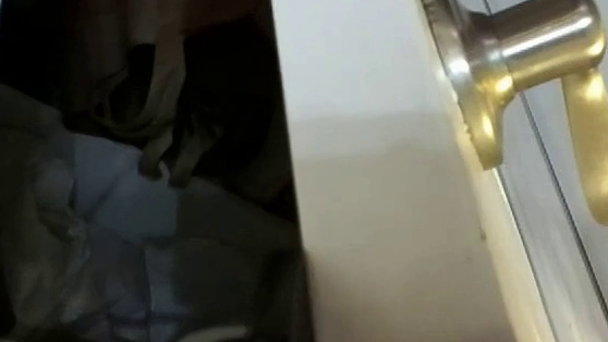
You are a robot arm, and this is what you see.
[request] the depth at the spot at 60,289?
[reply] Around 31.9 inches.
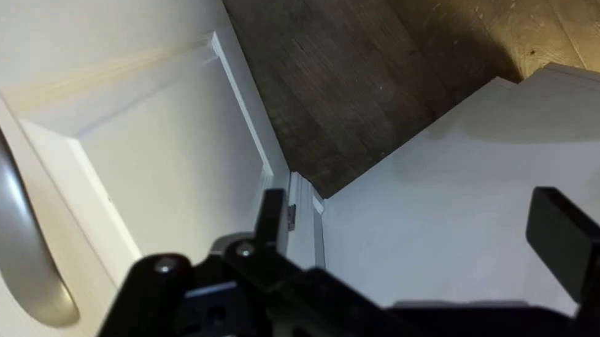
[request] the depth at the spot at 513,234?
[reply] Around 24.3 inches.
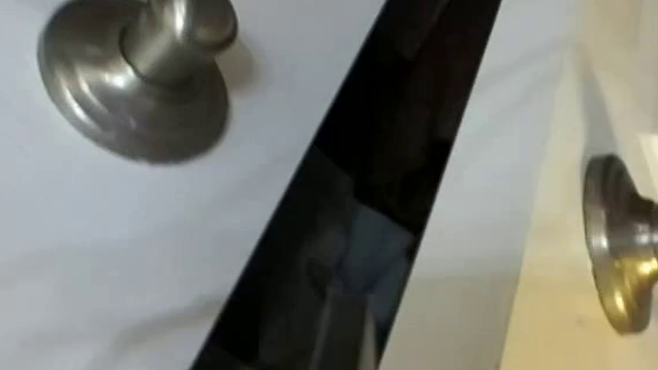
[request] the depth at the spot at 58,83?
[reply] Around 11.3 inches.
